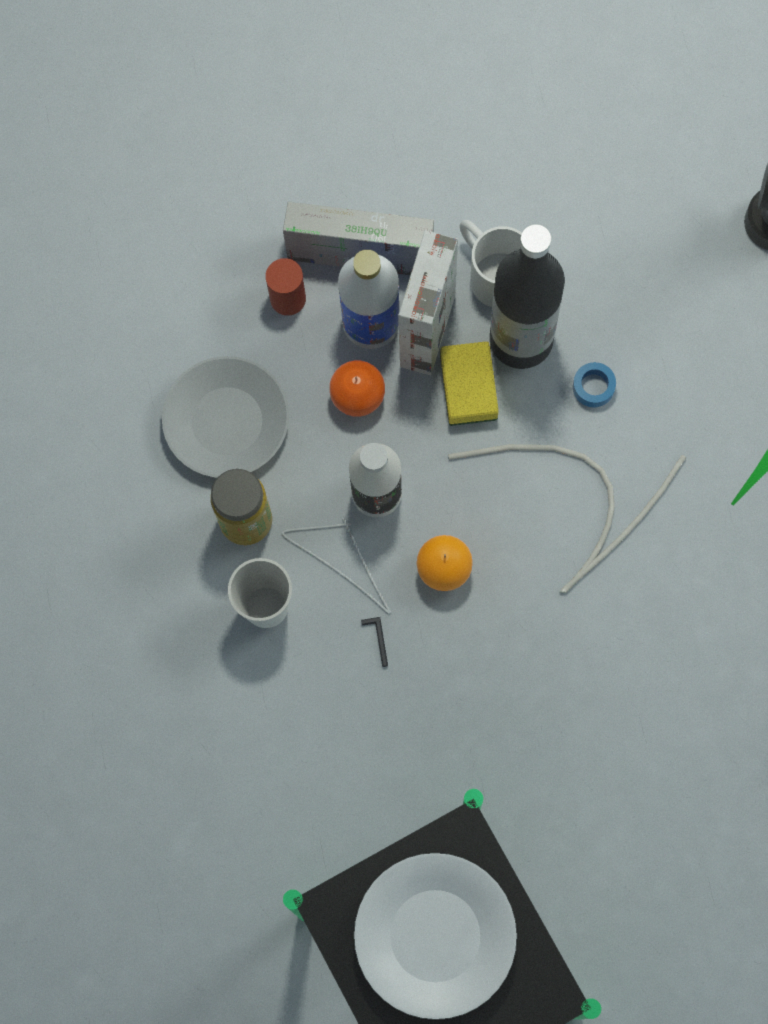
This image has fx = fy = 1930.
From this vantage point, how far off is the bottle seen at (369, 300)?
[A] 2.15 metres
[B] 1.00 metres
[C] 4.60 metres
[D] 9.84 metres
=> [A]
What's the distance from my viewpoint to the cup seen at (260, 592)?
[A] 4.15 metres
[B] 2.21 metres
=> [B]
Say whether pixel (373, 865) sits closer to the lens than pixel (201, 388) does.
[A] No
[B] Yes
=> [B]
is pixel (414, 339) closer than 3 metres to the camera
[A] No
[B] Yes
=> [B]
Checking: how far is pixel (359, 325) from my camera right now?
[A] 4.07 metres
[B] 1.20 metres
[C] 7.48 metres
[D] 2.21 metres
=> [D]
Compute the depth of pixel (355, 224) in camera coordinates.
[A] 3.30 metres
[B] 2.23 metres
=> [B]
